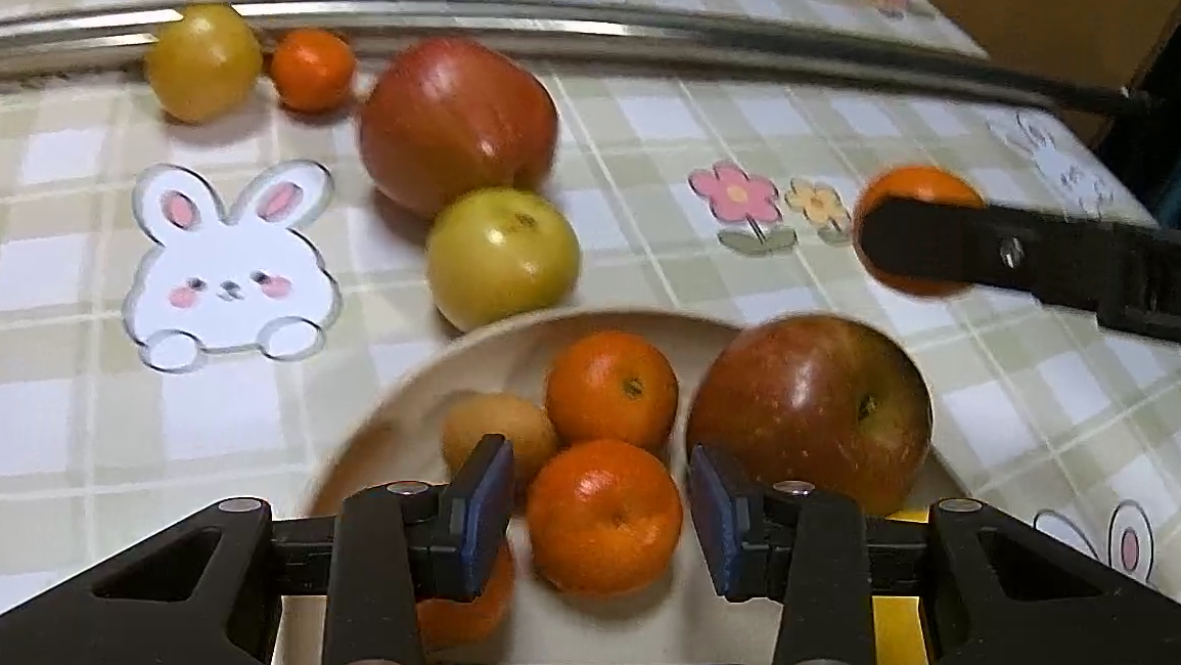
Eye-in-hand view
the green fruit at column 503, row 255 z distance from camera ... 8.6 in
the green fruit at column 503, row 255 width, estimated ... 1.8 in
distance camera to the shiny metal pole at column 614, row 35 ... 14.1 in
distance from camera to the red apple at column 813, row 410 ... 6.9 in
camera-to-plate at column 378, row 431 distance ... 7.2 in
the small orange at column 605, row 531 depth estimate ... 6.6 in
